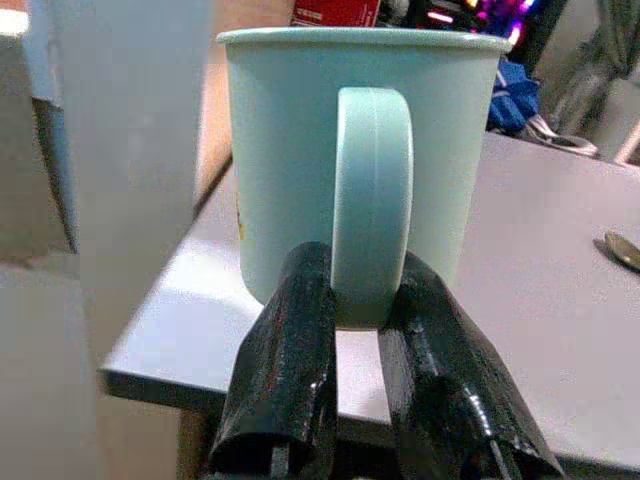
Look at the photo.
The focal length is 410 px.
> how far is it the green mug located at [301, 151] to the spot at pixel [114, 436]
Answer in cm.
47.3 centimeters
